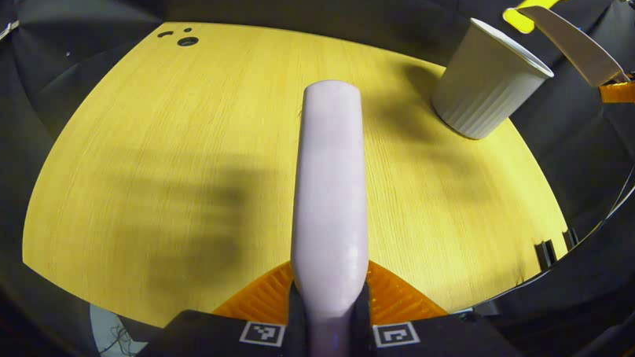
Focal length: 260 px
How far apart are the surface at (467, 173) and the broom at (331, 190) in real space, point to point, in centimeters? 44.2 cm
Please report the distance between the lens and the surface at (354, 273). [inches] 3.8 in
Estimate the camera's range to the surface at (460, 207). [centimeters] 38.8 cm
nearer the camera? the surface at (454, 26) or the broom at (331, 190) the broom at (331, 190)
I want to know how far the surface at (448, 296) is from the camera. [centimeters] 29.4 cm
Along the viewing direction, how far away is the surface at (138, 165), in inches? 11.7 in
